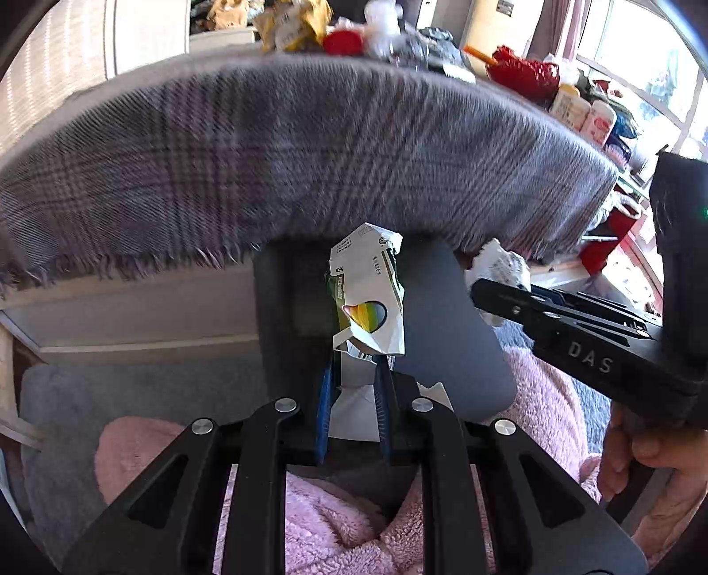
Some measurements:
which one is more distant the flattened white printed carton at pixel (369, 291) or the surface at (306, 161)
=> surface at (306, 161)
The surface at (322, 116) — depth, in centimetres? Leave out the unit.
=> 13.9
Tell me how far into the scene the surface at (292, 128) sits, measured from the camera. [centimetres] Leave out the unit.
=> 14.0
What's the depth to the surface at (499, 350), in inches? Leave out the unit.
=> 8.1
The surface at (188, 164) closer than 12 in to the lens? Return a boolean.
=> true
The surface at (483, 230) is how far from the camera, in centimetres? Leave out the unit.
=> 28.1
